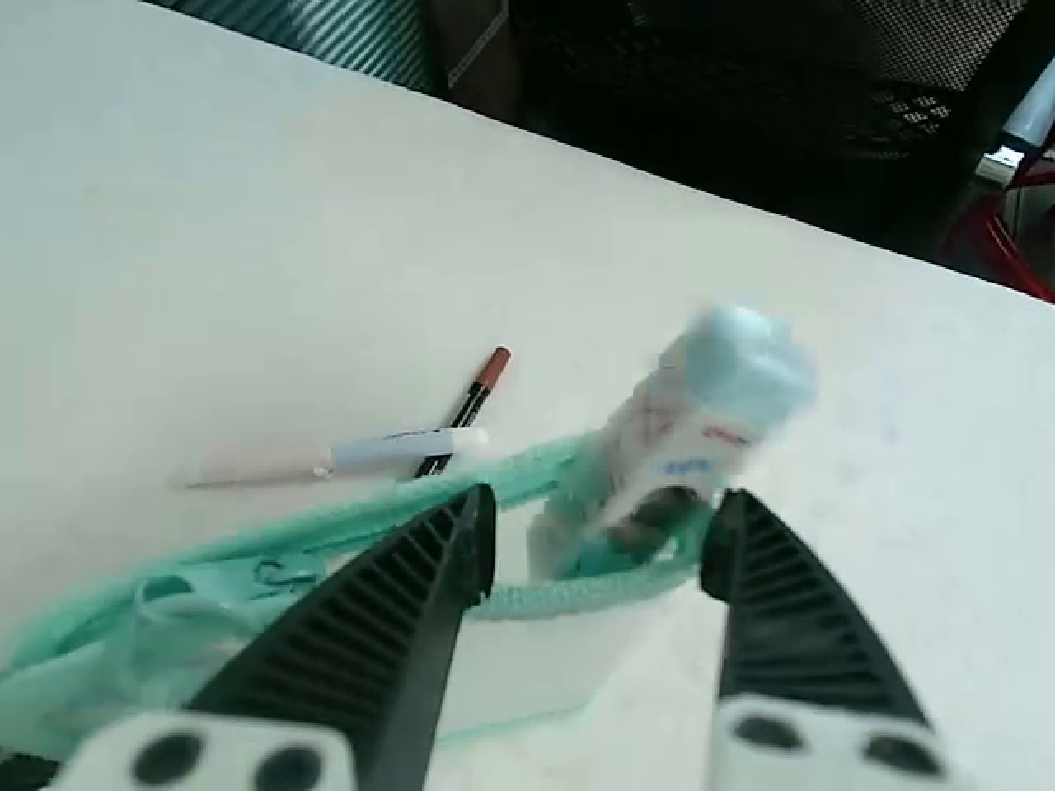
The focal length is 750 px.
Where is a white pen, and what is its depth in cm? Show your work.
Location: (239, 465)
Opposite edges: (197, 472), (484, 442)
Apparent size = sqrt((484 - 197)**2 + (472 - 442)**2) = 289 px
Actual size ~ 13.7 cm
Depth = focal length * actual size / apparent size = 750 * 13.7 / 289 = 35.6 cm
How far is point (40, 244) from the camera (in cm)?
41.9
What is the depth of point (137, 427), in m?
0.371
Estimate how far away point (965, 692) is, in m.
0.308
